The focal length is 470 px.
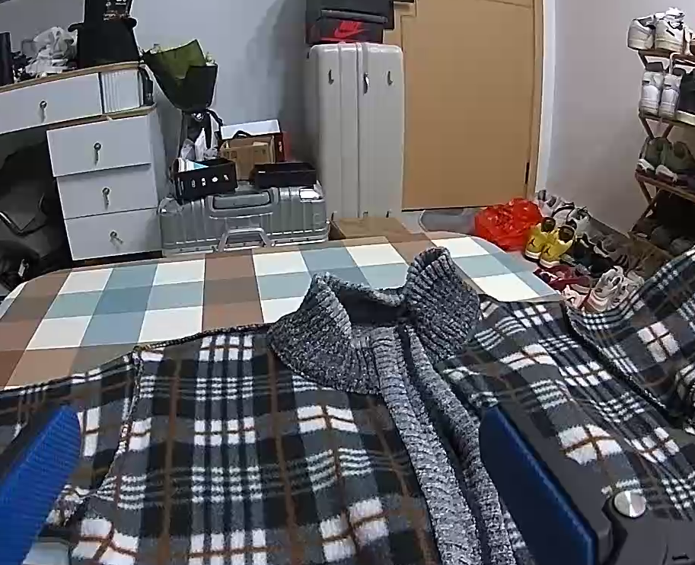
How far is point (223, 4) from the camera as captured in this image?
153.5 centimetres

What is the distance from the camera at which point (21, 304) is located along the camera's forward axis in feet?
1.531

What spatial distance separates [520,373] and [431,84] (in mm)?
1825

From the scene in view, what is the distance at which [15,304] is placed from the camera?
462mm

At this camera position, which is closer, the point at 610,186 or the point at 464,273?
the point at 464,273

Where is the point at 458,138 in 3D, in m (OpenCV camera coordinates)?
(0.519, -0.647, 2.039)

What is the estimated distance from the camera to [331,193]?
58.68 inches

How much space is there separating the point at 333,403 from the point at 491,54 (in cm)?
202.2

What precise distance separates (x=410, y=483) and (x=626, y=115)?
6.305ft

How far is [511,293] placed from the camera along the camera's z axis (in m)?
0.520

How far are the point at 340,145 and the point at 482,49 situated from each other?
3.240ft

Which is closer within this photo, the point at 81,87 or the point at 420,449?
the point at 420,449

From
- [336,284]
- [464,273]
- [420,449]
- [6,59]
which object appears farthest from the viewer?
[6,59]

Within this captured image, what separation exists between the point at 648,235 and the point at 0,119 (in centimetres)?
212.6

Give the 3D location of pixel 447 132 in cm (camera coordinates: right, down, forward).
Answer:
(46.1, -66.2, 201.1)

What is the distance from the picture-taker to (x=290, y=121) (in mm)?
1819

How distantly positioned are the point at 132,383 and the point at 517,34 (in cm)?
219.1

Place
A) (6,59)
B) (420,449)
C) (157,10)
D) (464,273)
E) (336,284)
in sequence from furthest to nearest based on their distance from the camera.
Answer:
(157,10) > (6,59) > (464,273) > (336,284) > (420,449)

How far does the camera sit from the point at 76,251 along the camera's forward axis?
1371 millimetres

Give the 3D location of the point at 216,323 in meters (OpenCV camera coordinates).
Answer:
(-0.129, 0.041, 0.452)

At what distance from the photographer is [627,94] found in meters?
1.564

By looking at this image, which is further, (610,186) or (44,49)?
(610,186)

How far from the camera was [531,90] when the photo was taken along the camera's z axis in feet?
6.609
